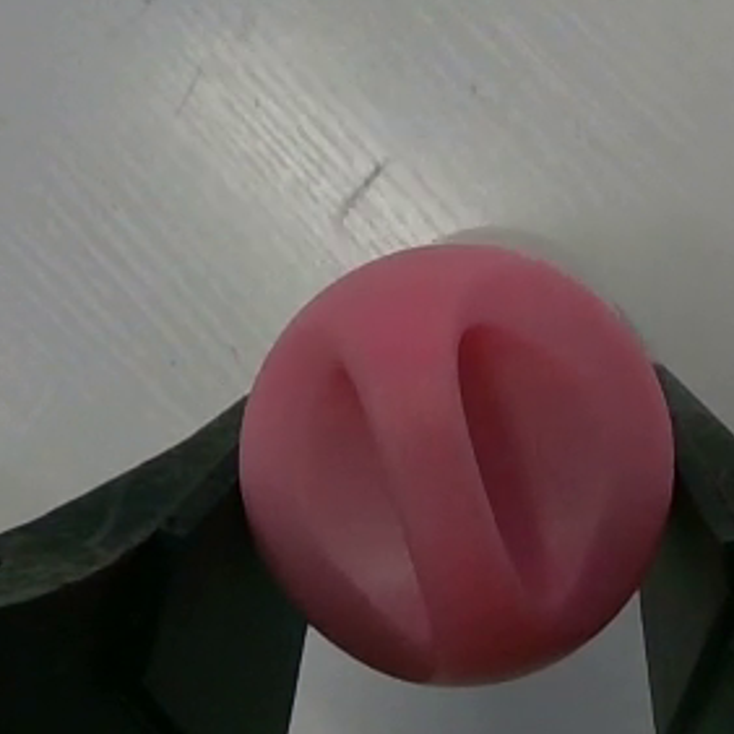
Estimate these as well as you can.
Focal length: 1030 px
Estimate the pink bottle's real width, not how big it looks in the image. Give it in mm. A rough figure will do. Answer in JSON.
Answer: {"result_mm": 44}
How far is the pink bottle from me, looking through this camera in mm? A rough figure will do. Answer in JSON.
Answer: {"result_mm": 95}
